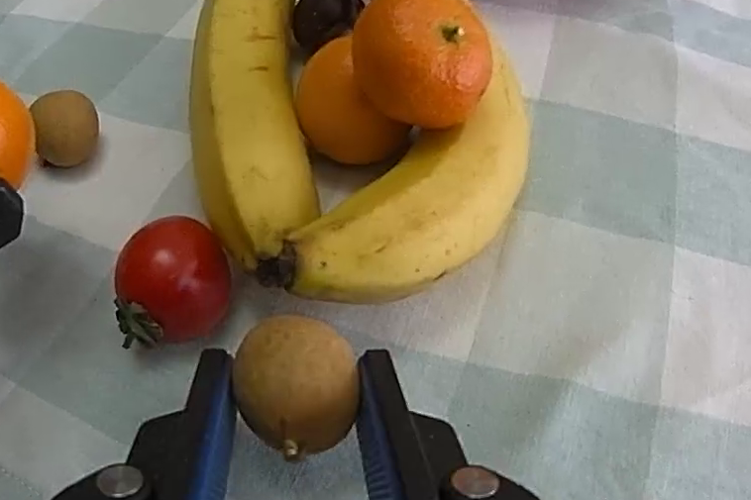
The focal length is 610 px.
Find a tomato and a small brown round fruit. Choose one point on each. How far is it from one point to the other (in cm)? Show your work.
Tomato: pixel (174, 281), depth ≈ 14.4 cm
Small brown round fruit: pixel (296, 385), depth ≈ 10.5 cm
Gap in the image plane ≈ 3.2 cm
Depth gap = 14.4 - 10.5 = 3.9 cm
Distance = √(gap in the image plane² + depth gap²) = √(3.2² + 3.9²) = 5.0 cm
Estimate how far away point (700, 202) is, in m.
0.164
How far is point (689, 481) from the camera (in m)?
0.112
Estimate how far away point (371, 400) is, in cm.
10.2
